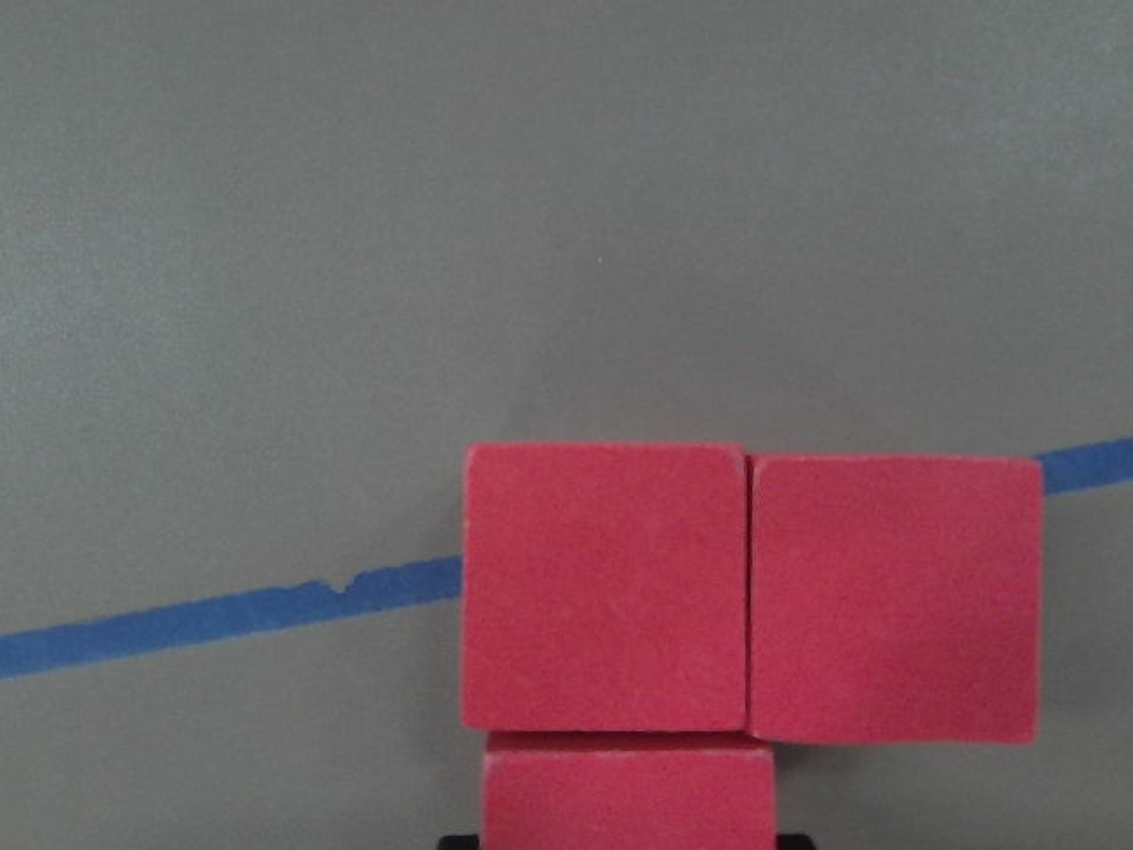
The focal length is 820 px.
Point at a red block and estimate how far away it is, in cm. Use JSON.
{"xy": [560, 792], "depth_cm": 14.2}
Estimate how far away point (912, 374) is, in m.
0.194
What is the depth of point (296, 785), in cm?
19.1
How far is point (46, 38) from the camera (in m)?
0.196
